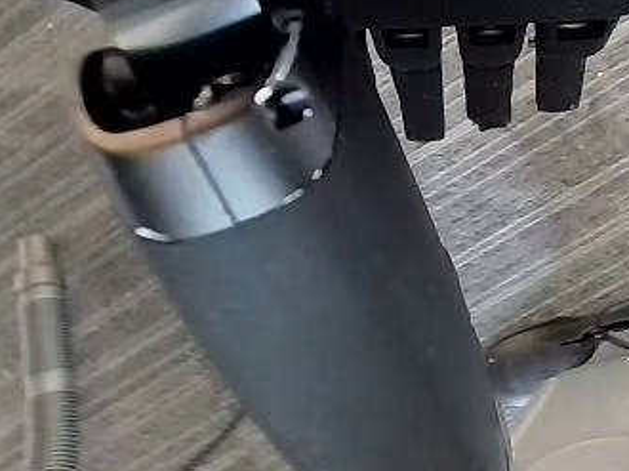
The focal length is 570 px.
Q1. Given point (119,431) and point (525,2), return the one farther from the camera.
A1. point (119,431)

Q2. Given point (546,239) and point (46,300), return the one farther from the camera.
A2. point (46,300)

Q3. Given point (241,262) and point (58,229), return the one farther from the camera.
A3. point (58,229)

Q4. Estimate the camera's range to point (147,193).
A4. roughly 6.8 centimetres

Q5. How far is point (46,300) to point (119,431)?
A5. roughly 15.9 centimetres

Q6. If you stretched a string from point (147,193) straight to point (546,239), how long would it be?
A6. roughly 50.8 centimetres

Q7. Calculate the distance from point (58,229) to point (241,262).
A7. roughly 66.5 centimetres

